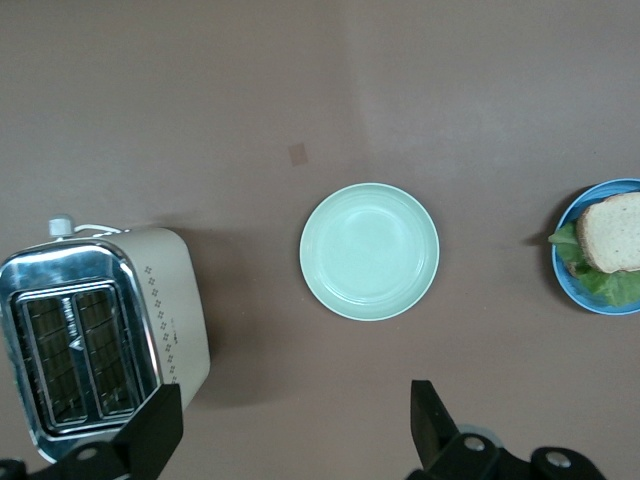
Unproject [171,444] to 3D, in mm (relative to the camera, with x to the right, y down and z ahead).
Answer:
(-56, 73, 141)

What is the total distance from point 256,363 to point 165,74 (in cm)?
44.6

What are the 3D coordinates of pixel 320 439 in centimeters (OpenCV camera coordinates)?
(-0.4, 31.0, 61.3)

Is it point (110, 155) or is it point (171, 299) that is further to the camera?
point (110, 155)

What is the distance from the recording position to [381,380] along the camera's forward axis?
1.968ft

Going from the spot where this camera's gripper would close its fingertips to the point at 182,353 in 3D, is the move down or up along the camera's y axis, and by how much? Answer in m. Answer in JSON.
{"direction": "down", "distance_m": 0.072}

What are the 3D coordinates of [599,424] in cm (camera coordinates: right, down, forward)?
(43.5, 28.4, 60.5)

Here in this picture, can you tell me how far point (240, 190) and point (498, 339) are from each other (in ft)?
1.477

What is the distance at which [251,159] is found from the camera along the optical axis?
562 millimetres

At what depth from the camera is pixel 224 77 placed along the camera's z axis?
1.800ft

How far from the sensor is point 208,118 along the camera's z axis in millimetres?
555

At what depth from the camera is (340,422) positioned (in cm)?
60.9

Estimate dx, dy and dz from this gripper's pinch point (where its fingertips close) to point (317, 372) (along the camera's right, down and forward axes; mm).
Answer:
(2, 136, 435)

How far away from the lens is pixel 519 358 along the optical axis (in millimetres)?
594

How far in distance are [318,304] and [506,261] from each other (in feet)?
0.947

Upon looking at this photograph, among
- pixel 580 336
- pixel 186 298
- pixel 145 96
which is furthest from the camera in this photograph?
pixel 580 336

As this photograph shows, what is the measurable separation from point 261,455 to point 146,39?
65.1 cm

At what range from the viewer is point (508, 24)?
53.8 centimetres

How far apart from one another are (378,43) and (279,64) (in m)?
0.142

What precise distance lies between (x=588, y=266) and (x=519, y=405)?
23.8 centimetres

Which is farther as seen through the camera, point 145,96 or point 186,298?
point 145,96

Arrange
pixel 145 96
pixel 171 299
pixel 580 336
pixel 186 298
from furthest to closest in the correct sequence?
1. pixel 580 336
2. pixel 145 96
3. pixel 186 298
4. pixel 171 299

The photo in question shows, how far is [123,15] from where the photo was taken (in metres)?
0.540

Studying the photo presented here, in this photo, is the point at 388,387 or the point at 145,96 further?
the point at 388,387

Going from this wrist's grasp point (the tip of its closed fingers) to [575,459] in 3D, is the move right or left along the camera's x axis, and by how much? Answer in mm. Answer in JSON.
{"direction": "right", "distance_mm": 72}

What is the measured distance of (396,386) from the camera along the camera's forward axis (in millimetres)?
601

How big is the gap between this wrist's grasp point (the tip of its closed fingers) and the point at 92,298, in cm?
33.1
